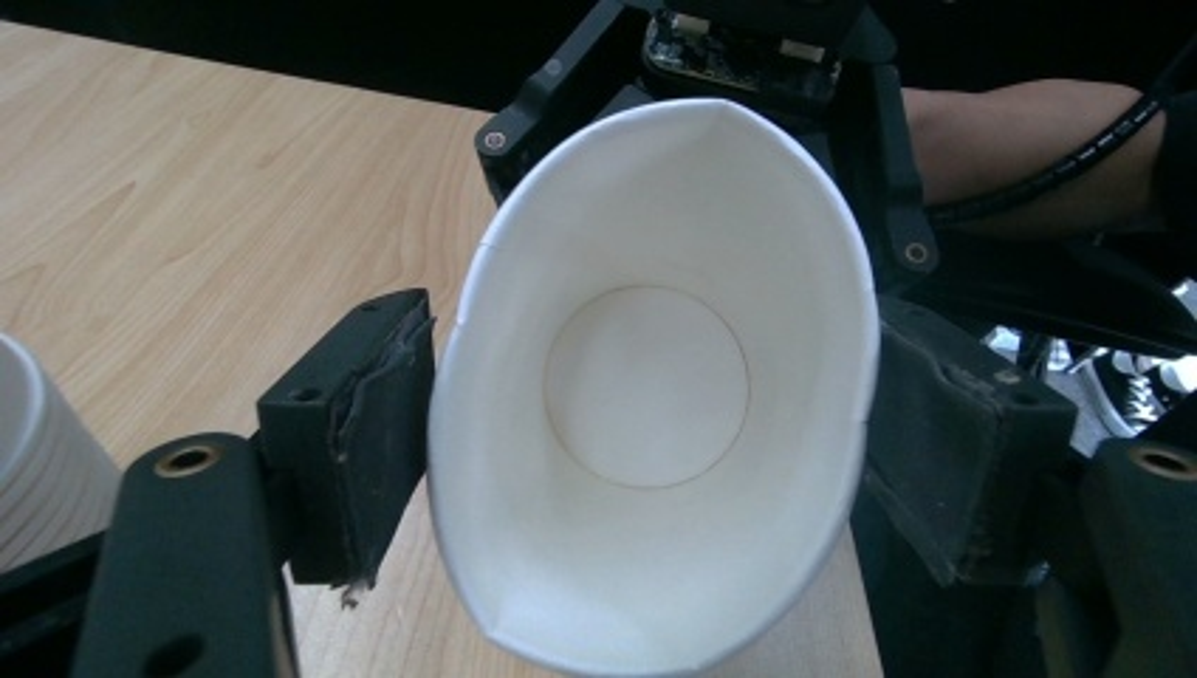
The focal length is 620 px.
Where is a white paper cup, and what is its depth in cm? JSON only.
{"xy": [659, 374], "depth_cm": 11.8}
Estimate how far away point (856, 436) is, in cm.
8.6
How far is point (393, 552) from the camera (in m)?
0.22
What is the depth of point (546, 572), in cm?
9.4
